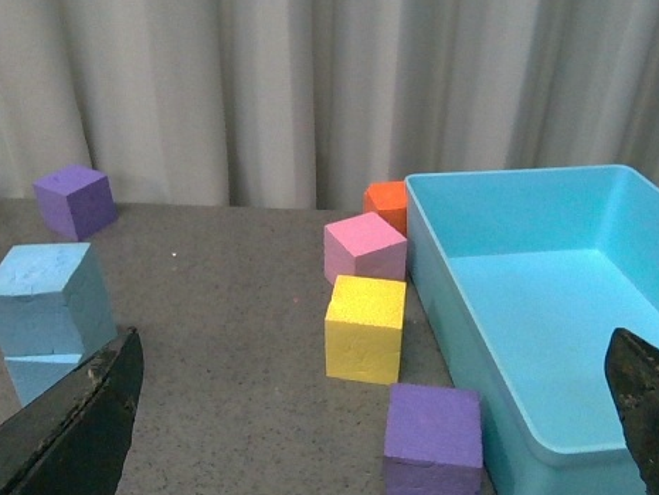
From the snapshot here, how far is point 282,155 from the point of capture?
675 mm

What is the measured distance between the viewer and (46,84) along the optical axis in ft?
2.021

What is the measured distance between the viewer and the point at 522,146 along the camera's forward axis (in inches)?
26.86

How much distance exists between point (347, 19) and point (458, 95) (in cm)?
16.5

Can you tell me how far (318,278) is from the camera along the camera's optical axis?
58.1 cm

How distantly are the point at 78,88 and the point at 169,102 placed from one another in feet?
0.390

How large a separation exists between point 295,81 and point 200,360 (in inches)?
12.61

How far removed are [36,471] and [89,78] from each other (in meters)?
0.663

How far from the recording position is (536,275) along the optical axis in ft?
1.912

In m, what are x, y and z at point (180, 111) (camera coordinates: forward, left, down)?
(0.635, 0.170, -0.156)

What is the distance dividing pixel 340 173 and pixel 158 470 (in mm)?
438

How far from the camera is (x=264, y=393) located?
45.1cm

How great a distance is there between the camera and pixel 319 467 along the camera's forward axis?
0.397 meters

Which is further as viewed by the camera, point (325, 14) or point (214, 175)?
point (214, 175)

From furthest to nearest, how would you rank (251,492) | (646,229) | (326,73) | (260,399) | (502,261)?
(326,73) > (502,261) > (646,229) > (260,399) > (251,492)

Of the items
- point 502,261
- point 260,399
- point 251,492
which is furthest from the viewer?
point 502,261

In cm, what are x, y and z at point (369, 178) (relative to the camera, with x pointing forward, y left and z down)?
(71.3, -5.0, -8.8)

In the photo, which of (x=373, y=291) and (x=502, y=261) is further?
(x=502, y=261)

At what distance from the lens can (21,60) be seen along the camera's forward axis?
0.595 m

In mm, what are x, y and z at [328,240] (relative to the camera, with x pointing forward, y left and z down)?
(552, 2, -7)

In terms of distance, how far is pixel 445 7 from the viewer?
2.075 feet

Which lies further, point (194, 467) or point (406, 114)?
point (406, 114)

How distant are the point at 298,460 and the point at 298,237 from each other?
29.5 centimetres
